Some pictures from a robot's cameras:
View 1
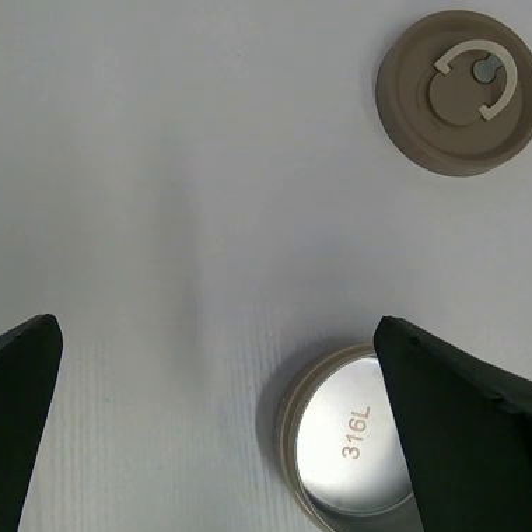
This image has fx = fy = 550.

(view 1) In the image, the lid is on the right.
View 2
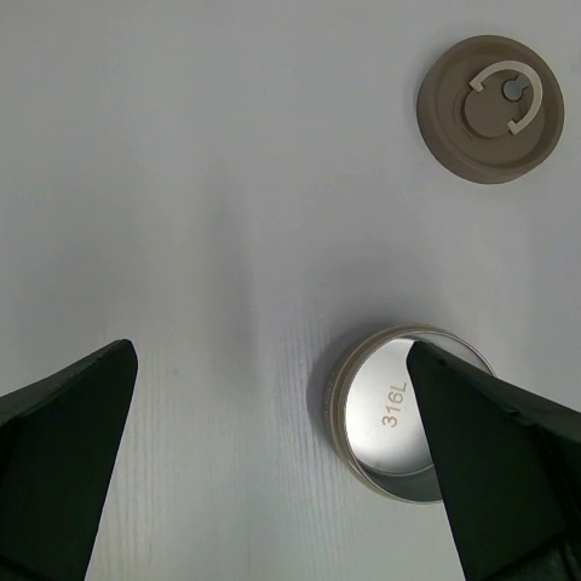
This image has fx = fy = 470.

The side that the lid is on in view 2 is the right.
